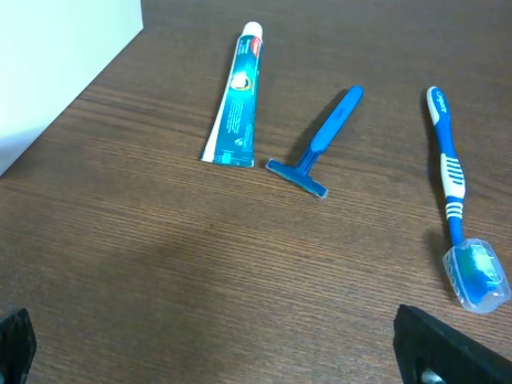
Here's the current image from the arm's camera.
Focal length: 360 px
The gap from the gripper tips to the toothpaste tube is around 164 mm.
